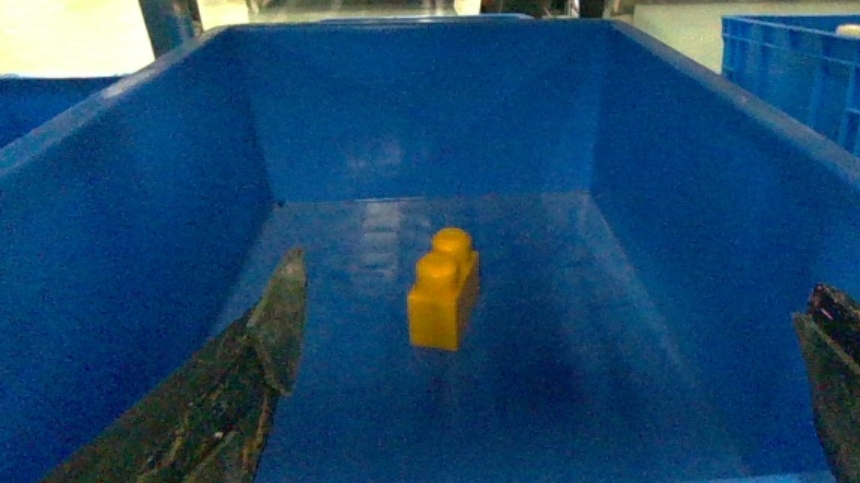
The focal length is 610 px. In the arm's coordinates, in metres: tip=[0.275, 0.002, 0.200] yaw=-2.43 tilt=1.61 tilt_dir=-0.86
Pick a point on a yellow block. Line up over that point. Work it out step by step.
Yellow block: pixel (446, 290)
Going straight down, the gripper lands: below the image
Error right in the image: about -0.041 m
Error up in the image: about 0.220 m
Image right, in the arm's axes = (cos(yaw), sin(yaw)) = (cos(-2.43), sin(-2.43)) = (-0.757, -0.653)
Image up, in the arm's axes = (-sin(yaw), cos(yaw)) = (0.653, -0.757)
Move = error right * image right + error up * image up = -0.041 * (-0.757, -0.653) + 0.220 * (0.653, -0.757) = (0.175, -0.140) m
Target = tip + move = (0.275, 0.002) + (0.175, -0.140) = (0.450, -0.138) m
Length of the move = sqrt(0.175^2 + (-0.140)^2) = 0.224 m
Already lined up (within 0.02 m)? 0.224 >= 0.02, so no
